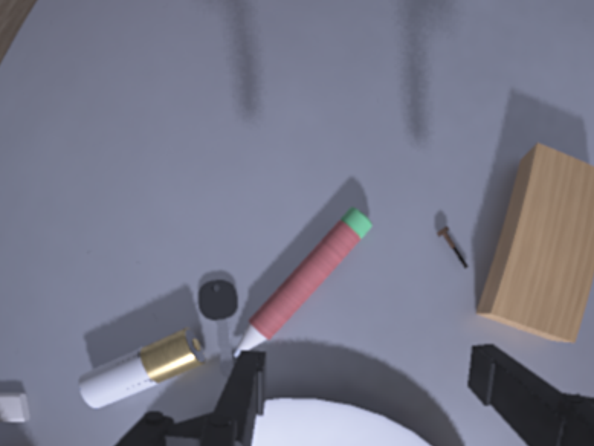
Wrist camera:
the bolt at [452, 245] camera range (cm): 23.2
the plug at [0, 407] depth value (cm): 23.8
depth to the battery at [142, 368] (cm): 22.1
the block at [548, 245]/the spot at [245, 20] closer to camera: block at [548, 245]
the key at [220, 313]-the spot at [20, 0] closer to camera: key at [220, 313]
